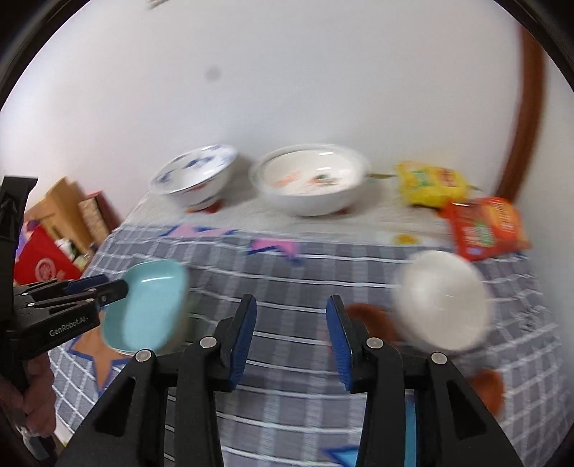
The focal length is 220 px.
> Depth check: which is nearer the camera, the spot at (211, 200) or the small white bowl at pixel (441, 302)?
The small white bowl at pixel (441, 302)
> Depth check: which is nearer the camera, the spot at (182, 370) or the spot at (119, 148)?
The spot at (182, 370)
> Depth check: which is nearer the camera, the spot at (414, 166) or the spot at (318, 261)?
The spot at (318, 261)
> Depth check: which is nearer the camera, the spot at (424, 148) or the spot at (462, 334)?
The spot at (462, 334)
